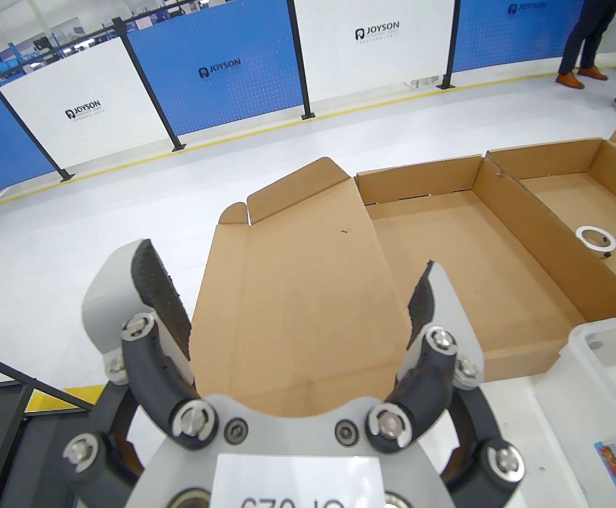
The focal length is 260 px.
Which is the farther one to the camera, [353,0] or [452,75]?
[452,75]

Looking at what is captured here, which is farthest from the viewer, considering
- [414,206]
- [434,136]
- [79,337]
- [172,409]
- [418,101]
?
[418,101]

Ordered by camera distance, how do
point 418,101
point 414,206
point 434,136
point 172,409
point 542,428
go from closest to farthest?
point 172,409
point 542,428
point 414,206
point 434,136
point 418,101

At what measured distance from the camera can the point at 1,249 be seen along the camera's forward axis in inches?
78.18

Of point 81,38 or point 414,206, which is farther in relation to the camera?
point 81,38

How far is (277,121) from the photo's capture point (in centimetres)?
281.5

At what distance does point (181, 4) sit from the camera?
2.24 metres

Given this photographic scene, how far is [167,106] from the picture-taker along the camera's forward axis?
8.838 ft

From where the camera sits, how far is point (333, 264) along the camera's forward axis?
0.33m

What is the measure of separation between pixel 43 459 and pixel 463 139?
2808mm

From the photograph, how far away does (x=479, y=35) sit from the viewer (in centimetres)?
242.5

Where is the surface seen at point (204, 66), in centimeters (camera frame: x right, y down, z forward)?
(-103.7, -189.0, 245.3)

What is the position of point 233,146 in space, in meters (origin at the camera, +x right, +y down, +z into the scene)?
(-0.753, -1.099, 2.581)

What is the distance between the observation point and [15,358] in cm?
121.6

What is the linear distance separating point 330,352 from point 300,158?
6.851 ft

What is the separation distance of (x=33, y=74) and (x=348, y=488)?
395.8cm

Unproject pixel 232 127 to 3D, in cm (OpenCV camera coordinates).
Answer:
(-87.2, -147.2, 293.3)

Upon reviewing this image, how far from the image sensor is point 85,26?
3.09 m

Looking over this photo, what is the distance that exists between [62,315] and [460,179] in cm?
200.1

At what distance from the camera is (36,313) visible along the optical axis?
4.669 feet

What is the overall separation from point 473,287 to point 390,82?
3037mm

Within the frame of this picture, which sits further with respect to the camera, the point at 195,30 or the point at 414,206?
the point at 195,30

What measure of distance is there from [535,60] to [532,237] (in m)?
3.69
